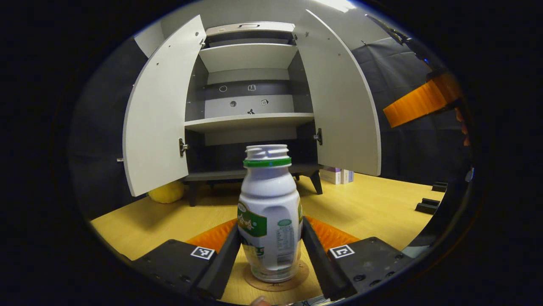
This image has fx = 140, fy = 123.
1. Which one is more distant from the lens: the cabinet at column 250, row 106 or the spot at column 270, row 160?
cabinet at column 250, row 106
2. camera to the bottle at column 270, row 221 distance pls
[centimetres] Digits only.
9.2
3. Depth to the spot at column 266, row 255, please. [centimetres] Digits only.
9.2
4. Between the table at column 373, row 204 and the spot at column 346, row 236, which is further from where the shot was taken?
table at column 373, row 204
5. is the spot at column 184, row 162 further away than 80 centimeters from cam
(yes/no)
no
